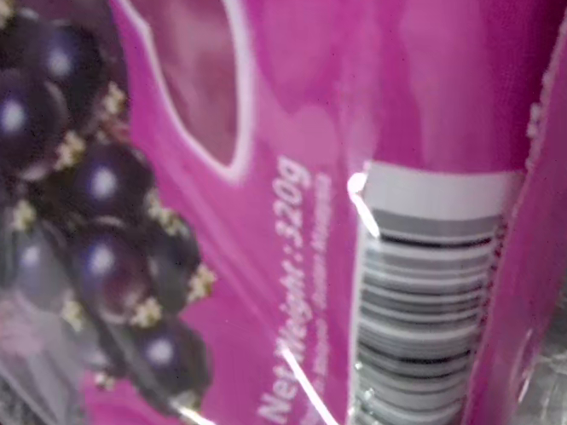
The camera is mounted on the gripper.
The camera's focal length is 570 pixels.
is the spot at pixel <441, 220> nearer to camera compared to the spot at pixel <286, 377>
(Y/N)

Y

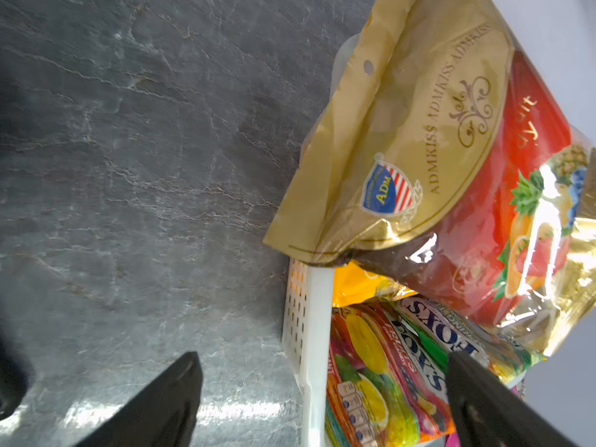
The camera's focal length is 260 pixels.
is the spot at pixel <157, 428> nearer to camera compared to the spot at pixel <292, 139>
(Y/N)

Y

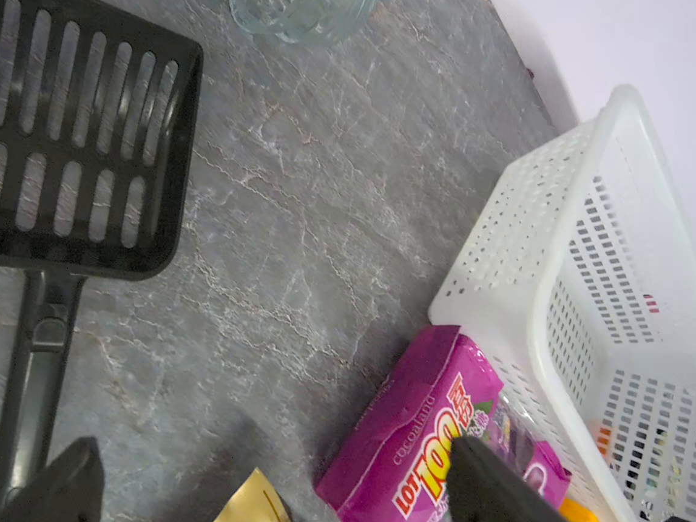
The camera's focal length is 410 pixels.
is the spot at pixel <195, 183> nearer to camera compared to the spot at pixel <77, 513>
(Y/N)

N

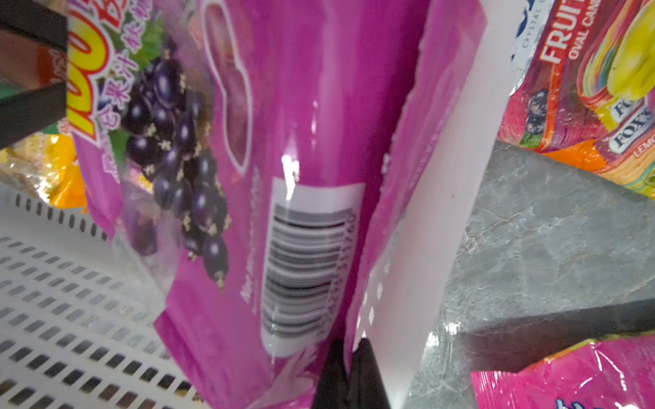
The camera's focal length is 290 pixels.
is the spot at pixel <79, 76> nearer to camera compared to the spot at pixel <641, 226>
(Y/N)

Y

